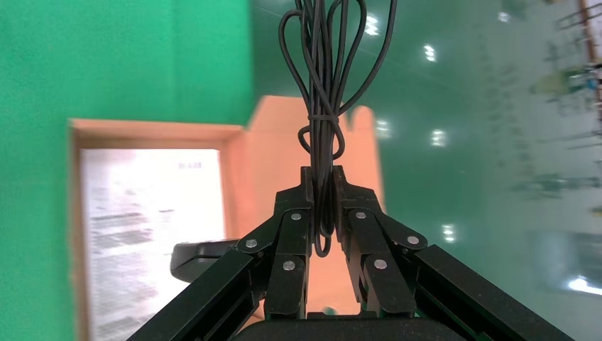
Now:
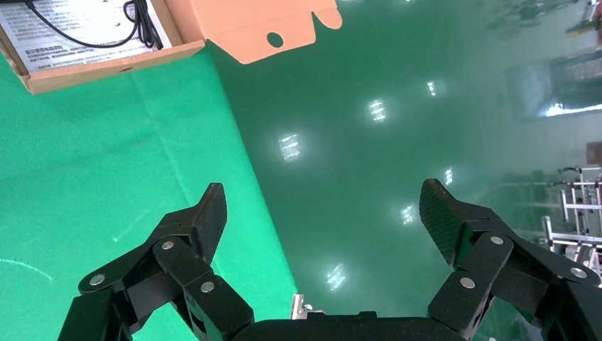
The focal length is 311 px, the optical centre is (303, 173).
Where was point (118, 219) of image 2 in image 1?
out of view
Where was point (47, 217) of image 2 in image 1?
out of view
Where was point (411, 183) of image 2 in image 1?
out of view
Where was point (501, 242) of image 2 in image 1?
on the gripper
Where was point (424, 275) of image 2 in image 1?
out of view
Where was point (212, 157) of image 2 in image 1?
out of view
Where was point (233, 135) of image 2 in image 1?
out of view
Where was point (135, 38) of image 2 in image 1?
hidden
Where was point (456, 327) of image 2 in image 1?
on the gripper
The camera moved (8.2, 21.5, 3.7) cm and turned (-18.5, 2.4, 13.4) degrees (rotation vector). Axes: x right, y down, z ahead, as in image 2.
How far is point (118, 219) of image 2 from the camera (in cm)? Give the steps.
Same point in image 1: out of view, so can't triangulate
Depth ≈ 34.9 cm
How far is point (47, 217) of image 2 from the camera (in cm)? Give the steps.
Same point in image 1: out of view, so can't triangulate
Depth ≈ 30.9 cm
